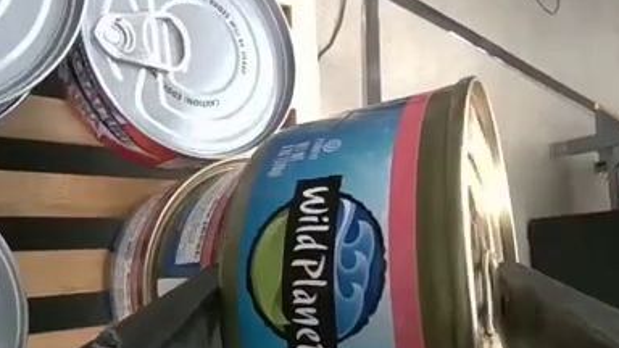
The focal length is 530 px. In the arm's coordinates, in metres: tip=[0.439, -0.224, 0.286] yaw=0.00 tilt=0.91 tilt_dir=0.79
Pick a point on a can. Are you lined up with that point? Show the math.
Can: pixel (369, 229)
Where the gripper would land if lowered vertically: (181, 304)
Gap right in the image ≈ -0.018 m, after correcting for the viewing angle (in raw pixels, the point is right of the landing spot)
Gap up in the image ≈ 0.008 m
Image right, in the arm's axes = (cos(yaw), sin(yaw)) = (cos(0.00), sin(0.00)) = (1.000, 0.000)
Image up, in the arm's axes = (-sin(yaw), cos(yaw)) = (0.000, 1.000)
Move = gap right * image right + gap up * image up = -0.018 * (1.000, 0.000) + 0.008 * (0.000, 1.000) = (-0.018, 0.008) m
Goal = tip + move = (0.439, -0.224) + (-0.018, 0.008) = (0.421, -0.216) m
Distance to move = sqrt((-0.018)^2 + 0.008^2) = 0.01970 m
Lined up (within 0.02 m)? 0.01970 < 0.02, so yes
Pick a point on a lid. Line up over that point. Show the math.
Lid: pixel (187, 44)
Where the gripper would land if lowered vertically: (181, 304)
Gap right in the image ≈ -0.007 m
Gap up in the image ≈ 0.090 m
Image right, in the arm's axes = (cos(yaw), sin(yaw)) = (cos(0.00), sin(0.00)) = (1.000, 0.000)
Image up, in the arm's axes = (-sin(yaw), cos(yaw)) = (0.000, 1.000)
Move = gap right * image right + gap up * image up = -0.007 * (1.000, 0.000) + 0.090 * (0.000, 1.000) = (-0.007, 0.090) m
Goal = tip + move = (0.439, -0.224) + (-0.007, 0.090) = (0.432, -0.134) m
Distance to move = sqrt((-0.007)^2 + 0.090^2) = 0.090 m
Lined up already (within 0.02 m)? 0.090 >= 0.02, so no
